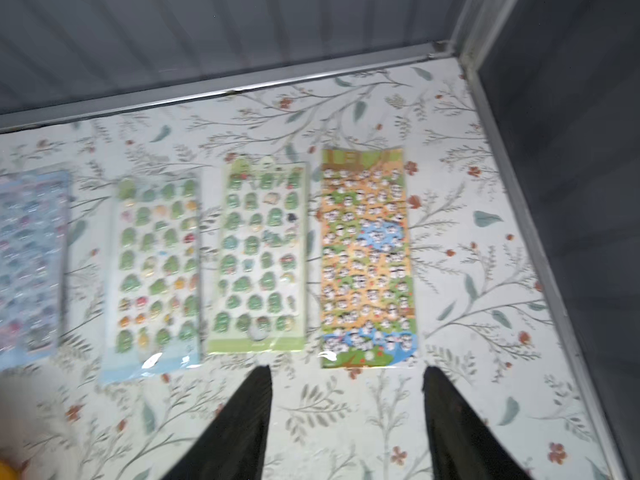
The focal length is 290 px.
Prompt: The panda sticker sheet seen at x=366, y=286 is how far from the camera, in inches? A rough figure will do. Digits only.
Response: 12

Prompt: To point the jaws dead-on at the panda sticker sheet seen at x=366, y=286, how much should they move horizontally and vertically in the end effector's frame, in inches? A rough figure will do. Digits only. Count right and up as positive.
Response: [1, -4]

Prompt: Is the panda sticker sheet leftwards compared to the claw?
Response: no

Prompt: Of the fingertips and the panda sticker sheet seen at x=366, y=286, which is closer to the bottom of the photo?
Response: the fingertips

